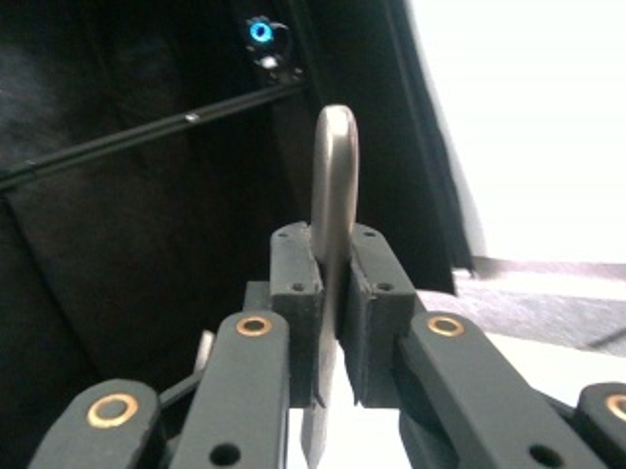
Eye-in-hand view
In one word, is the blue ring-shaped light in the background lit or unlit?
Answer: Lit
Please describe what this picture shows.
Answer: The picture shows a dark robotic gripper holding a slender, round-ended metal object upright, with black fabric panels on the left and a bright white area on the right.
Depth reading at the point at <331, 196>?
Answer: Depth: 0.09 m.
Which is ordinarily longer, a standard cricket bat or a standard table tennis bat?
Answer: A standard cricket bat is ordinarily longer than a table tennis bat.
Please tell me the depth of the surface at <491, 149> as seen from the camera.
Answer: Around 1.76 m.
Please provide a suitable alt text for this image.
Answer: A dark gripper grasps a smooth, silver-coloured metal object between its jaws.
